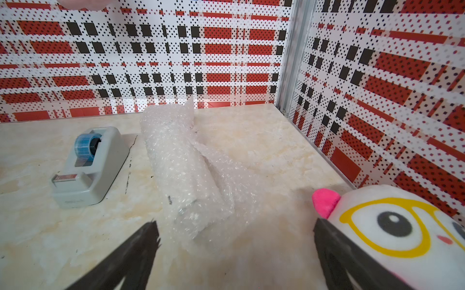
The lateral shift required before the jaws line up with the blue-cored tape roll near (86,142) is 21.7 centimeters to the left.
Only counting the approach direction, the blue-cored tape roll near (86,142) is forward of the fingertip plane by 14.7 centimeters.
